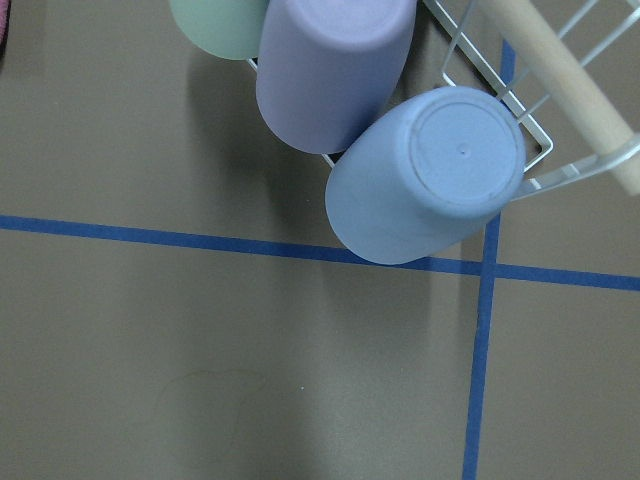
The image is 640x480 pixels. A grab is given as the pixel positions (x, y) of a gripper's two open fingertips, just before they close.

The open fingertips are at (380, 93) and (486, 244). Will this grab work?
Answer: Yes

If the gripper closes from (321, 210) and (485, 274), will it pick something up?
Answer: No

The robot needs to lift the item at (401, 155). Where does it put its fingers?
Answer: [[355, 109], [478, 252]]

